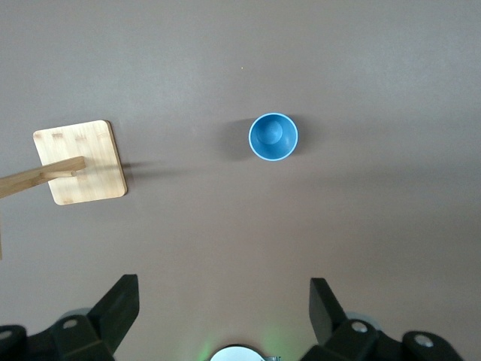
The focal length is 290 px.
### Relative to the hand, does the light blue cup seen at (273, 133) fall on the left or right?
Right.

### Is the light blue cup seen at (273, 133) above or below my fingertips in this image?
Above.

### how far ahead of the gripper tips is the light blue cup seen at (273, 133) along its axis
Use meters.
0.421 m.

